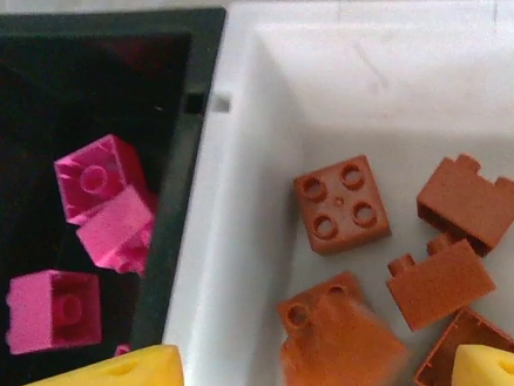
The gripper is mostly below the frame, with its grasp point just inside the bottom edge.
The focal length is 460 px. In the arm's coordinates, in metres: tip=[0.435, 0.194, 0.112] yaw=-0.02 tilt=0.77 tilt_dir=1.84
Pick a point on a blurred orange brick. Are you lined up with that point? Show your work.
Blurred orange brick: at (332, 359)
Going straight down, the gripper lands at: (359, 355)
Error right in the picture ≈ -0.009 m
Error up in the picture ≈ -0.001 m
Picture right, in the arm's axes = (cos(yaw), sin(yaw)) = (cos(-0.02), sin(-0.02)) = (1.000, -0.020)
Picture up, in the arm's axes = (-sin(yaw), cos(yaw)) = (0.020, 1.000)
Move = error right × picture right + error up × picture up = -0.009 × (1.000, -0.020) + (-0.001) × (0.020, 1.000) = (-0.009, -0.001) m
Target = tip + move = (0.435, 0.194) + (-0.009, -0.001) = (0.426, 0.193) m
Distance to move = √((-0.009)² + (-0.001)²) = 0.009 m
Lined up (within 0.02 m)? 0.009 < 0.02, so yes
